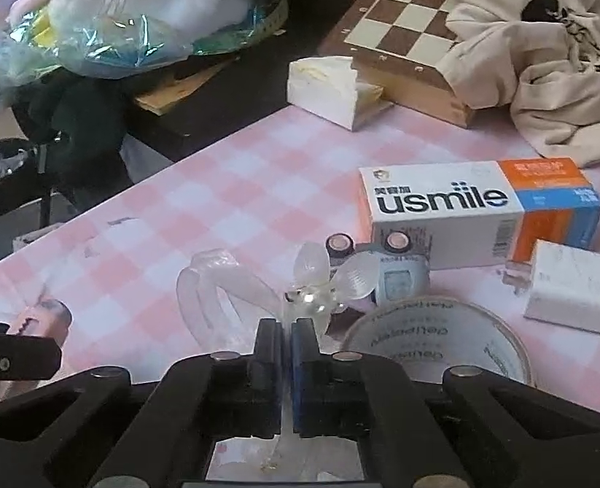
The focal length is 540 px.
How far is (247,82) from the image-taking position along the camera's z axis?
1.522 feet

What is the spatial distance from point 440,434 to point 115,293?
10.71 inches

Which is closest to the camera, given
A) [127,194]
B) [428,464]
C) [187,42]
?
[428,464]

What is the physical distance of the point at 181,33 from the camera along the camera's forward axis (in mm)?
406

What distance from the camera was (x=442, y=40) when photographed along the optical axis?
1.382 feet

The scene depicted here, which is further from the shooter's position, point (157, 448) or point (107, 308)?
point (107, 308)

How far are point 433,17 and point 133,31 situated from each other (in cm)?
25.3

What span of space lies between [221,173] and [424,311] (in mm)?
209

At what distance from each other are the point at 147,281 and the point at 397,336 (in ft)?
0.501

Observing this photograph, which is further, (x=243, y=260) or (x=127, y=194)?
(x=127, y=194)

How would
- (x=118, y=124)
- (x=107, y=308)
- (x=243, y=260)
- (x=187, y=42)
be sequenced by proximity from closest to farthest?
(x=107, y=308) → (x=243, y=260) → (x=187, y=42) → (x=118, y=124)

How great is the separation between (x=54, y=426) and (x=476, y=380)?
0.065m

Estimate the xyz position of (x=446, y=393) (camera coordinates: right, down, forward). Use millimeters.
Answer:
(24, 25, 86)

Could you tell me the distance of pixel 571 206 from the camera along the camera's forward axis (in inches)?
11.43

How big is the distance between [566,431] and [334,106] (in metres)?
0.391

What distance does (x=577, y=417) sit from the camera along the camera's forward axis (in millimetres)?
70

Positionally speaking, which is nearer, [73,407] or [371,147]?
[73,407]

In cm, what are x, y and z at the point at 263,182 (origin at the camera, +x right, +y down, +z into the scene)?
(-2.6, -4.3, 38.6)

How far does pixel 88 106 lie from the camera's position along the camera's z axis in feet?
1.471

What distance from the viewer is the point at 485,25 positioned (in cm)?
37.8

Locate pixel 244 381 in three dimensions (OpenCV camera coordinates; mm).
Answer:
(-10, 25, 95)

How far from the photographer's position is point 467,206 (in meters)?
0.294

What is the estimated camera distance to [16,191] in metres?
1.243
